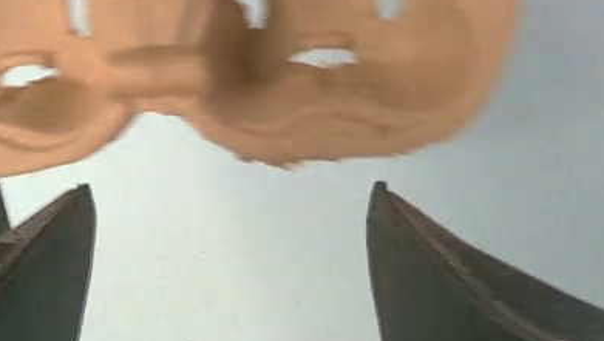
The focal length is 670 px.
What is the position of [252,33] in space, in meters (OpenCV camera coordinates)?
(-0.018, -0.048, 0.229)

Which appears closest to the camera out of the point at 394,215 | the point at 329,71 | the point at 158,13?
the point at 394,215

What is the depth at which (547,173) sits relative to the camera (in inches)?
19.59

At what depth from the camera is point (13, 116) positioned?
0.209 m

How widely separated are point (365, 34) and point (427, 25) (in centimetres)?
2.3

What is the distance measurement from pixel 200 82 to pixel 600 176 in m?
0.391

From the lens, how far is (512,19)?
198mm

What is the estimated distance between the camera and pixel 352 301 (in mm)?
454

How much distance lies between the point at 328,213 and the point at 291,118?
0.269 m

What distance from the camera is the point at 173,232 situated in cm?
44.8

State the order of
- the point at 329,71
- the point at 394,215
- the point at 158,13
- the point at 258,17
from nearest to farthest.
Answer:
the point at 394,215 < the point at 158,13 < the point at 329,71 < the point at 258,17

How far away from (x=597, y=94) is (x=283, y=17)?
1.209ft

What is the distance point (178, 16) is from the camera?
194mm

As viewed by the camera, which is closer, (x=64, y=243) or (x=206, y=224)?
(x=64, y=243)

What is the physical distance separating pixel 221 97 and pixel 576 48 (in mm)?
405

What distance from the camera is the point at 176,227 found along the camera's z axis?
450 mm

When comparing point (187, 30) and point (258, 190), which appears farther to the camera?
point (258, 190)

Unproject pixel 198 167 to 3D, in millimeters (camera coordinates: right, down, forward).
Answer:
(-73, -3, 462)

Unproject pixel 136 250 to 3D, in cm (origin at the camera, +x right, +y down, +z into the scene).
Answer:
(-11.1, 5.3, 44.2)

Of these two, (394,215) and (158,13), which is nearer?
(394,215)

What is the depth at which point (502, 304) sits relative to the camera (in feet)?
0.289

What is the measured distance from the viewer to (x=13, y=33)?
8.86 inches

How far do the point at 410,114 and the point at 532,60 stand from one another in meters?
0.353
